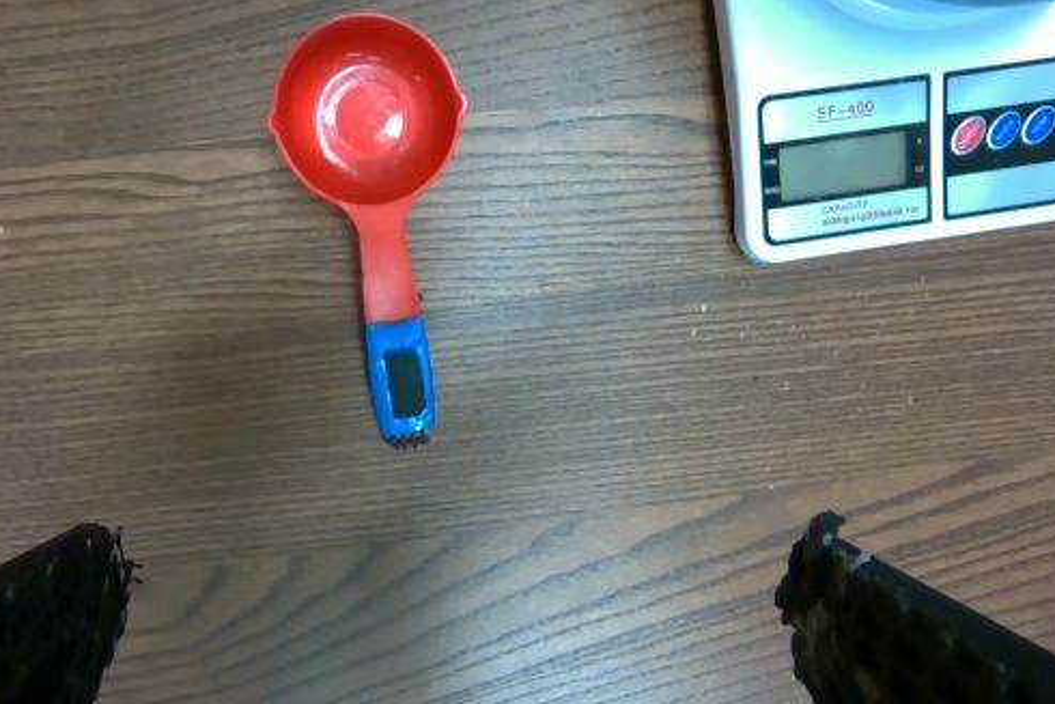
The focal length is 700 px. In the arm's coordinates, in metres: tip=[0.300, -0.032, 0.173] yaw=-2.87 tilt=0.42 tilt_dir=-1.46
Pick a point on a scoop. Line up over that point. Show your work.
Scoop: at (369, 104)
Where the gripper would land: (429, 391)
Gap right in the image ≈ -0.023 m
Gap up in the image ≈ 0.106 m
Image right, in the arm's axes = (cos(yaw), sin(yaw)) = (cos(-2.87), sin(-2.87)) = (-0.963, -0.268)
Image up, in the arm's axes = (-sin(yaw), cos(yaw)) = (0.268, -0.963)
Move = gap right * image right + gap up * image up = -0.023 * (-0.963, -0.268) + 0.106 * (0.268, -0.963) = (0.051, -0.096) m
New position = tip + move = (0.300, -0.032) + (0.051, -0.096) = (0.351, -0.128) m
Distance to move = sqrt(0.051^2 + (-0.096)^2) = 0.109 m
Lined up before the move (within 0.02 m)? 0.109 >= 0.02, so no
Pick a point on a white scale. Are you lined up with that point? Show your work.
White scale: at (924, 110)
Where the gripper would land: (429, 391)
Gap right in the image ≈ 0.186 m
Gap up in the image ≈ 0.108 m
Image right, in the arm's axes = (cos(yaw), sin(yaw)) = (cos(-2.87), sin(-2.87)) = (-0.963, -0.268)
Image up, in the arm's axes = (-sin(yaw), cos(yaw)) = (0.268, -0.963)
Move = gap right * image right + gap up * image up = 0.186 * (-0.963, -0.268) + 0.108 * (0.268, -0.963) = (-0.150, -0.154) m
New position = tip + move = (0.300, -0.032) + (-0.150, -0.154) = (0.150, -0.186) m
Distance to move = sqrt((-0.150)^2 + (-0.154)^2) = 0.215 m
Lined up (within 0.02 m)? 0.215 >= 0.02, so no
